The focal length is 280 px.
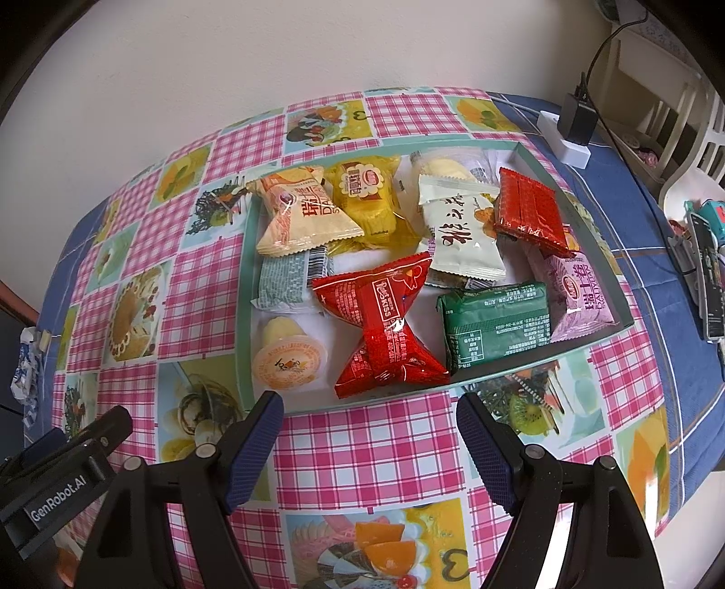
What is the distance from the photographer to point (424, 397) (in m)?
0.176

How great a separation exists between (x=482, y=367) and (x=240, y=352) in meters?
0.156

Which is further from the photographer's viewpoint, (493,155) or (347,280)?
(493,155)

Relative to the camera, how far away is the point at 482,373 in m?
0.157

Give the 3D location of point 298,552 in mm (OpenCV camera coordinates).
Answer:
(-47, 158, 135)

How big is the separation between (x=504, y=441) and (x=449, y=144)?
0.281m

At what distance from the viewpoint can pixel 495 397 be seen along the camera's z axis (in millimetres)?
169

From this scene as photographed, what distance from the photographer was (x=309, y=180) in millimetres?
182

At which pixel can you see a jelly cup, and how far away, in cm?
(290,358), 16.3 cm

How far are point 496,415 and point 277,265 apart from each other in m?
0.186

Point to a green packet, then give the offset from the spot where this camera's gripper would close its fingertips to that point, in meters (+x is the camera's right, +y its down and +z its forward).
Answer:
(496, 323), offset (0.076, -0.034, 0.025)

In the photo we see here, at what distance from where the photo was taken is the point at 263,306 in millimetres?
189

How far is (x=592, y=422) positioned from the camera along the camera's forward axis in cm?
14.8

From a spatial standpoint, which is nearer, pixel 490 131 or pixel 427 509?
pixel 427 509

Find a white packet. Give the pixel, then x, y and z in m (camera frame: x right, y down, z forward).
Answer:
(458,231), at (0.060, -0.058, 0.171)

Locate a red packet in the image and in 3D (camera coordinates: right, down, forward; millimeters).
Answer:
(385, 326), at (9, 4, 139)

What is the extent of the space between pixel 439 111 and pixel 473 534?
0.489 metres

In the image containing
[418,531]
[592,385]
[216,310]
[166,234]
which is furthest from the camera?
[166,234]

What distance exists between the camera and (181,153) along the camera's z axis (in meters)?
0.356

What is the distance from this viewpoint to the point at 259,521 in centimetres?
14.6

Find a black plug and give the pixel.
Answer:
(573, 132)

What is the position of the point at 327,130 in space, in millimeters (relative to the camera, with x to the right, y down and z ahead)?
(-55, -258, 315)

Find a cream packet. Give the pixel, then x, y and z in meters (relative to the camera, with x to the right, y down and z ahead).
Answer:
[299, 212], at (-0.042, -0.066, 0.162)
